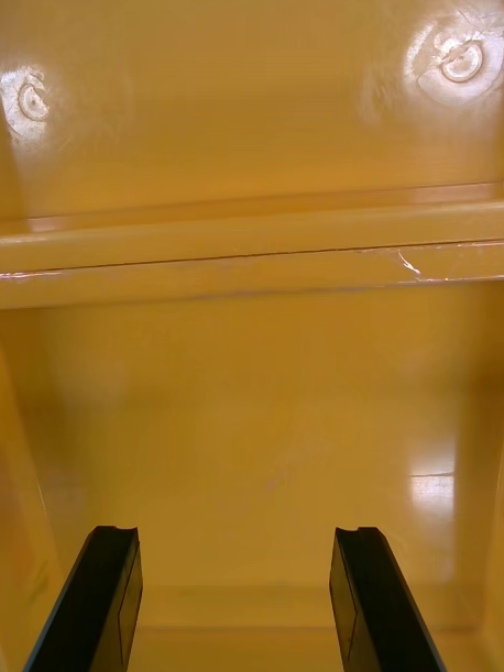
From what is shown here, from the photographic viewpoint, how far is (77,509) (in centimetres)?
29.5

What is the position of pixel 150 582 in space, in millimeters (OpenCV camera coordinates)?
(-75, 181, 316)

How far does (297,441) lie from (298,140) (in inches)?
6.86

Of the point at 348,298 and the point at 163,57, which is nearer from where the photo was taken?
the point at 163,57

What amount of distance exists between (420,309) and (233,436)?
0.440 feet

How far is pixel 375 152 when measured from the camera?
218 millimetres

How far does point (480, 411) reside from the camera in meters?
0.265

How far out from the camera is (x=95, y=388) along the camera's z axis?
0.264 m

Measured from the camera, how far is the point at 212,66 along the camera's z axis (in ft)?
0.676

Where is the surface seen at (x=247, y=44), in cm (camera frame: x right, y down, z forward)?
(-0.2, -13.9, 20.3)

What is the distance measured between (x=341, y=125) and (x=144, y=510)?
0.870 feet

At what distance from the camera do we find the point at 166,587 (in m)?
0.317

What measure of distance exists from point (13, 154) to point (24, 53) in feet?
0.158

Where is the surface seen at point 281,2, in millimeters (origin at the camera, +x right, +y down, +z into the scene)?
(14, -154, 197)

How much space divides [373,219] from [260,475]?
0.598ft

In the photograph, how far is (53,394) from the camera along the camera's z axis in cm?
26.6

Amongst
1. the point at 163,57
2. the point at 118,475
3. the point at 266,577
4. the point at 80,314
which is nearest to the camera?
the point at 163,57

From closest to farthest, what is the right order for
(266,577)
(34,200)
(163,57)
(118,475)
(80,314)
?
1. (163,57)
2. (34,200)
3. (80,314)
4. (118,475)
5. (266,577)

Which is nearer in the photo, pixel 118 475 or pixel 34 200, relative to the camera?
pixel 34 200

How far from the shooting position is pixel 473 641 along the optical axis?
1.029 ft

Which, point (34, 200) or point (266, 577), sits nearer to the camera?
point (34, 200)

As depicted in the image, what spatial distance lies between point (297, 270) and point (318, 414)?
0.395 feet

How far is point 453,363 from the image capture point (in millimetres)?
255
